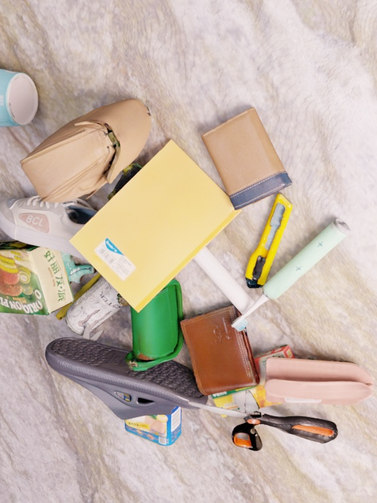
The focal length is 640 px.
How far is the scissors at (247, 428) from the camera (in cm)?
92.8
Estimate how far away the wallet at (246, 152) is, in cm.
85.4
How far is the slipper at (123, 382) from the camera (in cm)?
101.3
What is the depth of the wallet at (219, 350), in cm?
95.8
